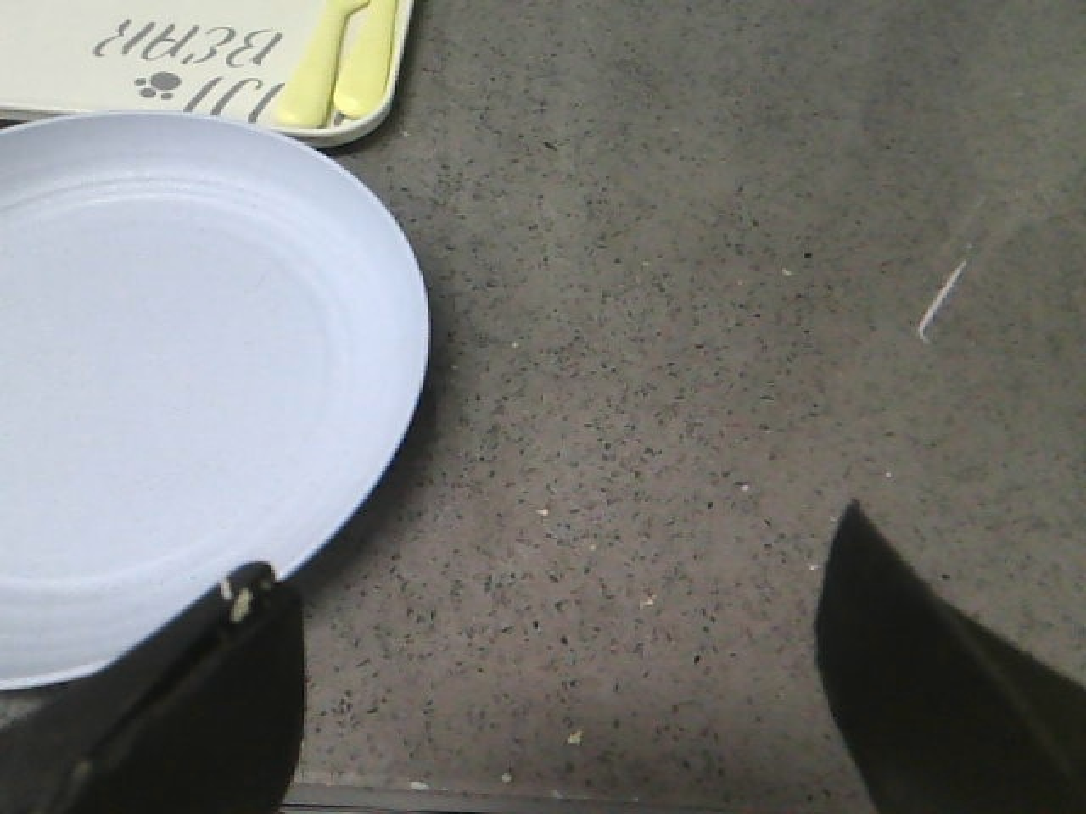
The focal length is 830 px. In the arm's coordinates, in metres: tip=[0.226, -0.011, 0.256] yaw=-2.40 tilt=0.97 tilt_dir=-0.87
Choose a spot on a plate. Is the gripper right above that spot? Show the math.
Plate: pixel (216, 323)
Going straight down, the gripper lands at: (535, 800)
Gap right in the image ≈ -0.121 m
Gap up in the image ≈ 0.166 m
Image right, in the arm's axes = (cos(yaw), sin(yaw)) = (cos(-2.40), sin(-2.40)) = (-0.737, -0.675)
Image up, in the arm's axes = (-sin(yaw), cos(yaw)) = (0.675, -0.737)
Move = gap right × image right + gap up × image up = -0.121 × (-0.737, -0.675) + 0.166 × (0.675, -0.737) = (0.201, -0.041) m
New position = tip + move = (0.226, -0.011) + (0.201, -0.041) = (0.427, -0.052) m
Distance to move = √(0.201² + (-0.041)²) = 0.205 m
Lined up (within 0.02 m)? 0.205 ≥ 0.02, so no
